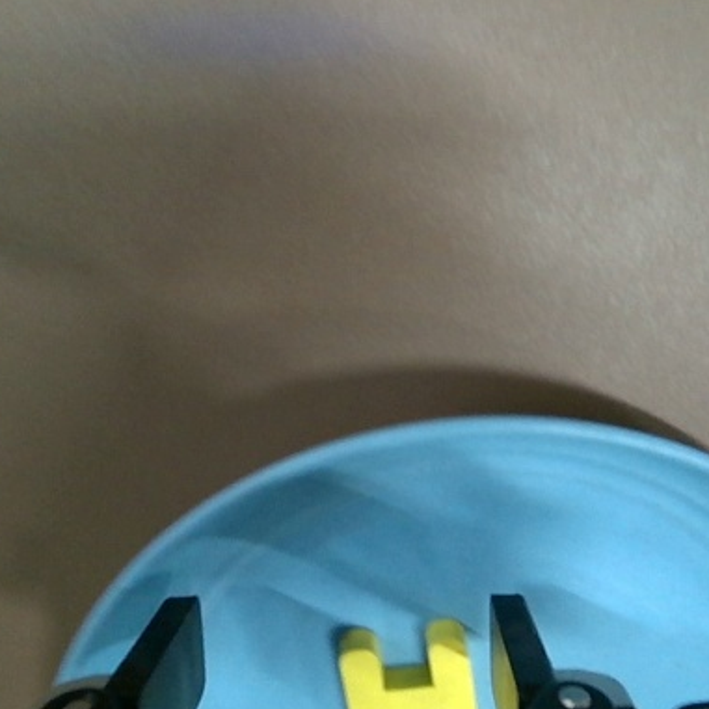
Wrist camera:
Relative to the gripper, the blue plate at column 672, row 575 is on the right.
